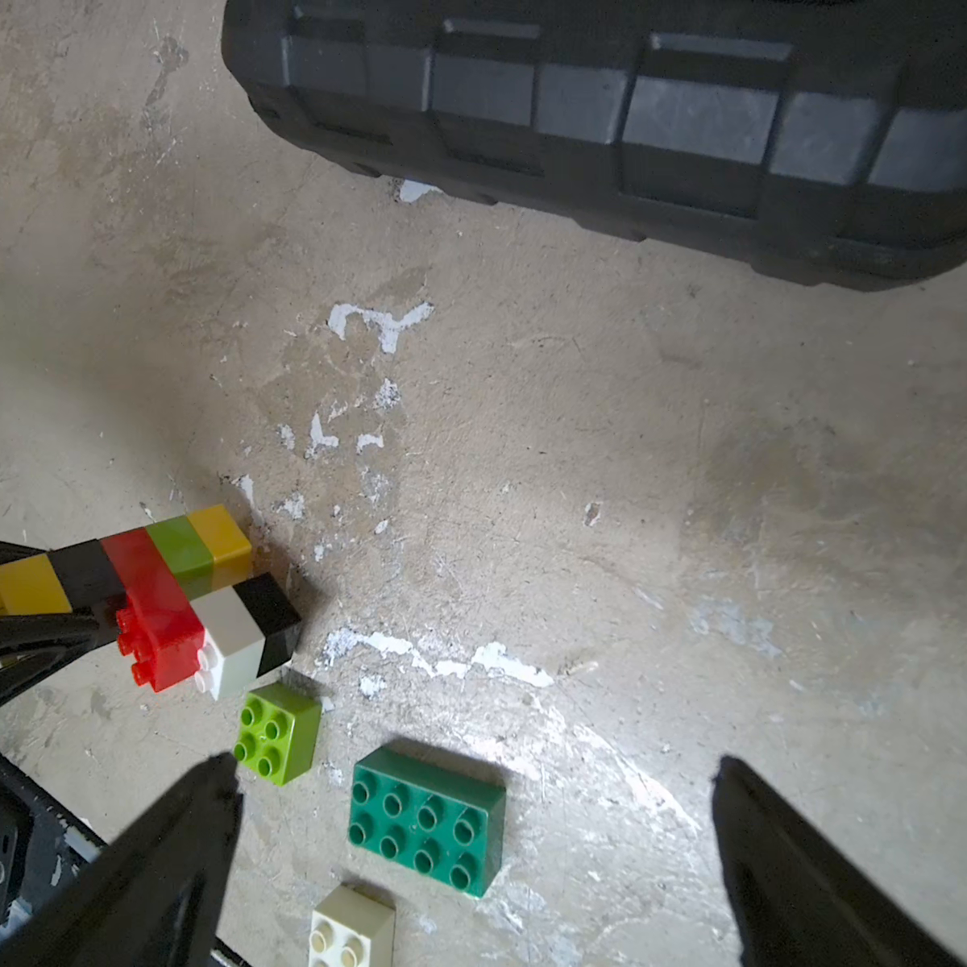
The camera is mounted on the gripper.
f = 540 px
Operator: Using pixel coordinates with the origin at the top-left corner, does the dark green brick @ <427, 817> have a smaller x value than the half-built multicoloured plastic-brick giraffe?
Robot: No.
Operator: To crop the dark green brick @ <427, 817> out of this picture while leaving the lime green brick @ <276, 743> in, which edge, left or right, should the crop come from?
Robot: Right.
